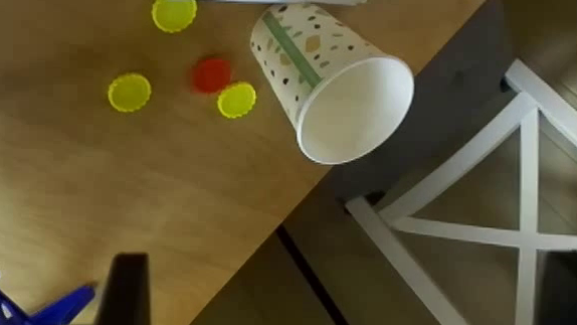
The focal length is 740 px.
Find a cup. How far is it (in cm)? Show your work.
Pixel: (342, 87)
Endpoints: (251, 41), (392, 133)
Apparent size = sqrt((392 - 251)^2 + (133 - 41)^2) = 168 px
True size: about 12.3 cm
Distance = focal length * true size / apparent size = 740 * 12.3 / 168 = 54.2 cm
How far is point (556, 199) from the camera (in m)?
1.18
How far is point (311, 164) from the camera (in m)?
0.68
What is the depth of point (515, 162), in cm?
117.9
